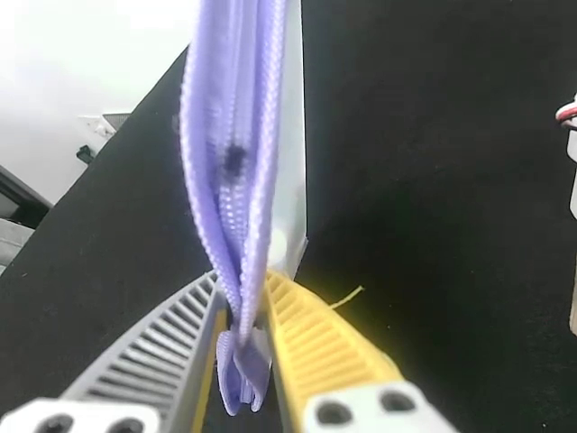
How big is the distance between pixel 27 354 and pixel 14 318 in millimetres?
61

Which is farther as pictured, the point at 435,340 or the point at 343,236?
the point at 343,236

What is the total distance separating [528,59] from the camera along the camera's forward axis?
0.325 metres

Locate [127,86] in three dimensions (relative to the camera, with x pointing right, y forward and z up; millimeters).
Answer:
(-383, 1046, 317)

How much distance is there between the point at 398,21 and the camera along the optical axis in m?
0.427

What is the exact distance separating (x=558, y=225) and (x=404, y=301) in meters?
0.098

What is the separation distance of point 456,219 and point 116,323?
0.924 ft

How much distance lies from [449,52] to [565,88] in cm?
10.6

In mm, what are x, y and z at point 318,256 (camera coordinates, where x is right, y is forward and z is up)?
(30, 302, -33)

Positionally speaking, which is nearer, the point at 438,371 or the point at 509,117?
the point at 438,371

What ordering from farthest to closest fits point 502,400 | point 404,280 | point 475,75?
point 475,75
point 404,280
point 502,400

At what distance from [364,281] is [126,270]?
0.230 meters

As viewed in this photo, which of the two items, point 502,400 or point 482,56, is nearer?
point 502,400

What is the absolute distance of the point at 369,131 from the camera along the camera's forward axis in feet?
1.168

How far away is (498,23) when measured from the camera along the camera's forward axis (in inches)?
14.18

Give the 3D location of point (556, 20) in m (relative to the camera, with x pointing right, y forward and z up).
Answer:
(0.228, 0.334, 0.156)

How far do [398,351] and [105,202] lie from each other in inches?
14.41

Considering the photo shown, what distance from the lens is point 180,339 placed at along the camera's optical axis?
97 millimetres

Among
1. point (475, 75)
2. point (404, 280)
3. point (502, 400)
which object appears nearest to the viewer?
point (502, 400)

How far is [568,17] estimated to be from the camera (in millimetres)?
330

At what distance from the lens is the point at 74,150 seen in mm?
1445

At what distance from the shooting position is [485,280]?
0.239m

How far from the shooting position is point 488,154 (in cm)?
29.0
